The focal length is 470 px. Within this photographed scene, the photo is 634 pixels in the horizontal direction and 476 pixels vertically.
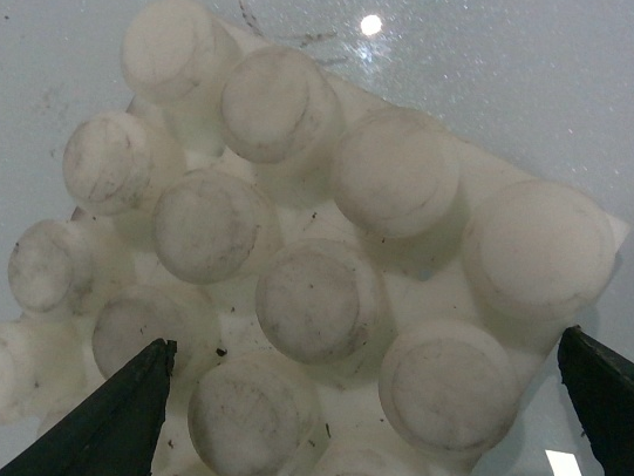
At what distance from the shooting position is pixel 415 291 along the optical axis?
102mm

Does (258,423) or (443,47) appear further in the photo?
(443,47)

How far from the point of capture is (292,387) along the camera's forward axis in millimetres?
98

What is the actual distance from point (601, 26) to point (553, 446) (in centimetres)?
10.0

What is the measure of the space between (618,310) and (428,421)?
56 millimetres

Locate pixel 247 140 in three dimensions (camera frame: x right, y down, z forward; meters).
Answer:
(-0.015, -0.021, 0.101)

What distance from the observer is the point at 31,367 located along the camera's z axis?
0.392 feet

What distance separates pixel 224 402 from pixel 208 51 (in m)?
0.079

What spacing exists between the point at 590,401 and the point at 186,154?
0.106 m

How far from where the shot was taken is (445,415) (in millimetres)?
85

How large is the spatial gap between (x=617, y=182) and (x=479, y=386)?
2.43 inches

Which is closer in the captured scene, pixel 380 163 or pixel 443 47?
pixel 380 163

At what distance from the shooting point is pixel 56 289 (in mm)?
118

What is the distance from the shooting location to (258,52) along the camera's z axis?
0.104m

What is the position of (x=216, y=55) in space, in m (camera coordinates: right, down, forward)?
(-0.024, -0.043, 0.109)

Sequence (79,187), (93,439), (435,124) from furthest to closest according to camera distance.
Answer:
(79,187), (435,124), (93,439)

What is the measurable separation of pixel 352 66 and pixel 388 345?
0.075 meters

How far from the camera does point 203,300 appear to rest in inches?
4.53

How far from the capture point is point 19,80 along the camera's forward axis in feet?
0.532

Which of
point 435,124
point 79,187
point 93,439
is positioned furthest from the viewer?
point 79,187

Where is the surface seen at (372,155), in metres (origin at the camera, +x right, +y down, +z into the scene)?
(0.011, -0.016, 0.093)

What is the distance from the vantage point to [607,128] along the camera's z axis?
110mm
